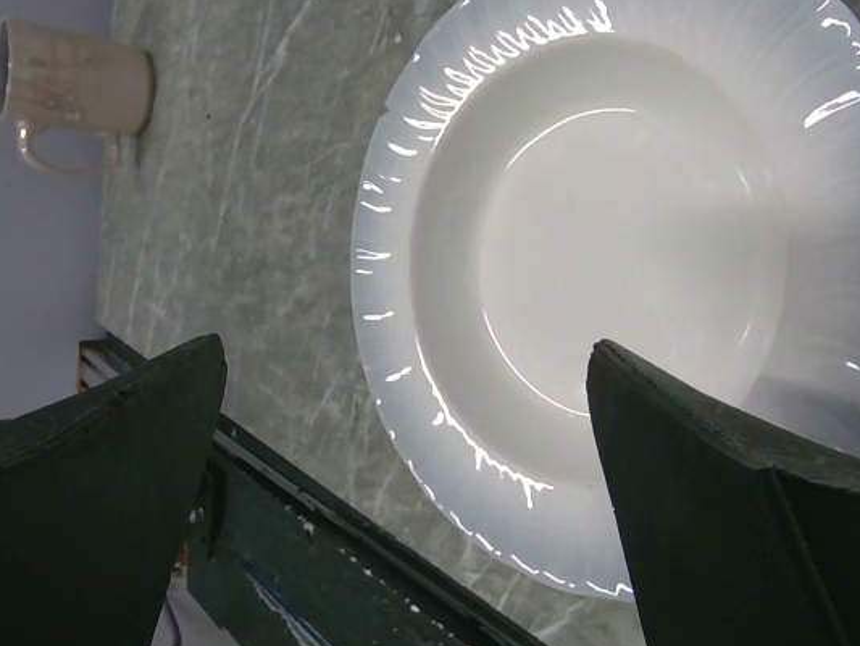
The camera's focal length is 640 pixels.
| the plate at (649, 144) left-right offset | 8.4 centimetres to the right |
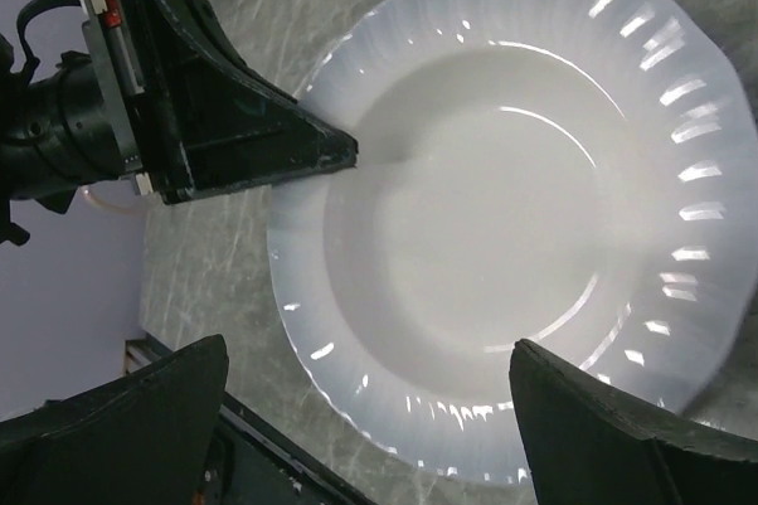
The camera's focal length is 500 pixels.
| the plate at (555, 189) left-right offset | 7.7 centimetres to the right |
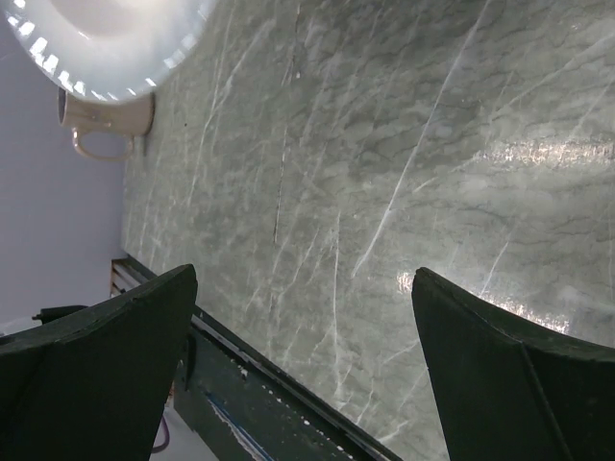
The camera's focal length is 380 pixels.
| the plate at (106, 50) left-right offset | 9.9 centimetres to the left |
